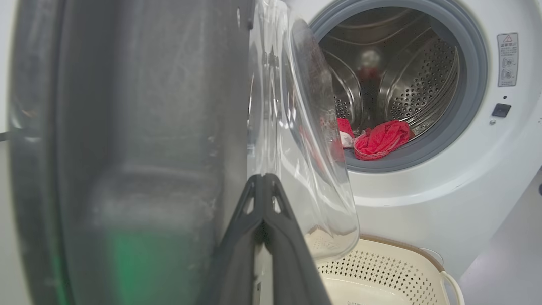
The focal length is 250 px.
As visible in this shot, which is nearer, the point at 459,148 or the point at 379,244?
the point at 459,148

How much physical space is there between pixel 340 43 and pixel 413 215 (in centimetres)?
50.6

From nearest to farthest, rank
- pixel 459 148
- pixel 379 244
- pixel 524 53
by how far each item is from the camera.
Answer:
pixel 524 53 < pixel 459 148 < pixel 379 244

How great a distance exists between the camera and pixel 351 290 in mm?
601

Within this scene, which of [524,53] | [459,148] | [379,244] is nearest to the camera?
[524,53]

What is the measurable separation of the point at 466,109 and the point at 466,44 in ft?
0.351

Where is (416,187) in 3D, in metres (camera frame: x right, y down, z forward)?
(0.297, 0.072, 0.504)

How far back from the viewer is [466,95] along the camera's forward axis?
39.2cm

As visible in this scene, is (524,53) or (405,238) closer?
(524,53)

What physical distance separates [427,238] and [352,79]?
1.600ft

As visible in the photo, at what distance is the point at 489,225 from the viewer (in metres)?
0.480

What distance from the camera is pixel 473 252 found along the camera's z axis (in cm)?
52.4

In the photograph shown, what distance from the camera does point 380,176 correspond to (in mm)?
519

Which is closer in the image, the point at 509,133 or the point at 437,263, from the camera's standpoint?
the point at 509,133

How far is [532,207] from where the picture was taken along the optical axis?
33.35 inches

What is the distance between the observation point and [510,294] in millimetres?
593

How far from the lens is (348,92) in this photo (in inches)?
31.49

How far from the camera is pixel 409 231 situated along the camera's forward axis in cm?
54.4

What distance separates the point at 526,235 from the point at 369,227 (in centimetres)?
60.3

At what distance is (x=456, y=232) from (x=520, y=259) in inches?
14.96

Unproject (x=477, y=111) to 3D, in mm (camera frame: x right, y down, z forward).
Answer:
(346, -68, 404)

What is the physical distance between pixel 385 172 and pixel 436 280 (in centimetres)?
24.8

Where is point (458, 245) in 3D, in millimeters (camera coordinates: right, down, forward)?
(401, 199, 527)
